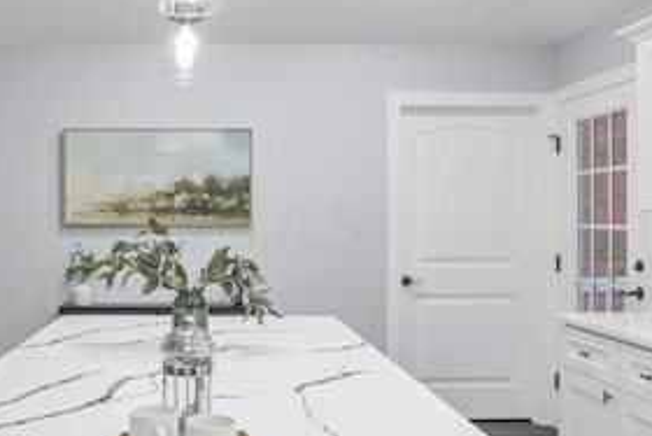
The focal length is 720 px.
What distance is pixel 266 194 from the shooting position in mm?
4392

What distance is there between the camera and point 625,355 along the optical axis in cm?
288

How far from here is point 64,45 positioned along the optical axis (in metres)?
4.17

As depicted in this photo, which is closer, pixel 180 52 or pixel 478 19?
pixel 180 52

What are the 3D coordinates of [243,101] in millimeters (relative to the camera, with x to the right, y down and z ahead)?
(-523, -711, 4379)

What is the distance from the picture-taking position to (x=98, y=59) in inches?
167

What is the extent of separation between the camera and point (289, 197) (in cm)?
442

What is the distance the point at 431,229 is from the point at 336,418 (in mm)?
3067

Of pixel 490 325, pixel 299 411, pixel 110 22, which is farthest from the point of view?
pixel 490 325

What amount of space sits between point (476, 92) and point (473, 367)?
168 cm

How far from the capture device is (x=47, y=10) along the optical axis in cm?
375

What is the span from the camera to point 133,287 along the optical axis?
167 inches

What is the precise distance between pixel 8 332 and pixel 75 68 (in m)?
1.66

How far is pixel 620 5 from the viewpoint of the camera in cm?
389

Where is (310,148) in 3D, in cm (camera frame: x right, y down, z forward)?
(-12, -43, 444)

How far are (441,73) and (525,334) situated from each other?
65.9 inches

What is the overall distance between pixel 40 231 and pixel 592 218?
3.19 m

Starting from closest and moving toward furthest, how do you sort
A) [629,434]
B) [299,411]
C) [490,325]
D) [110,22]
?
[299,411]
[629,434]
[110,22]
[490,325]

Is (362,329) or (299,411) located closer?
(299,411)

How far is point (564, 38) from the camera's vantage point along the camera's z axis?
4484mm

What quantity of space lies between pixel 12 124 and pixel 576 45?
3341mm

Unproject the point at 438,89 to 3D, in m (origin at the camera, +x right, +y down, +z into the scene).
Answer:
(0.66, -0.78, 4.56)

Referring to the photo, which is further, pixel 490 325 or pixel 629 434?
pixel 490 325
